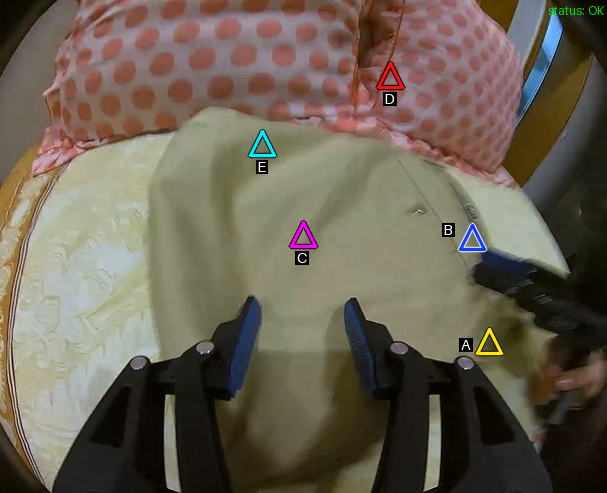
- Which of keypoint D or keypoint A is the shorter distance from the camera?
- Should be keypoint A.
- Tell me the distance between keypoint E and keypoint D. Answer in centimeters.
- Best guess: 28.1 centimetres.
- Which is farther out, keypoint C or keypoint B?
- That would be keypoint B.
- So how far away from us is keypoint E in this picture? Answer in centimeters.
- The depth is 15.8 centimetres.
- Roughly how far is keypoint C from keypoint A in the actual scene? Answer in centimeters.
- It comes to 16.7 centimetres.
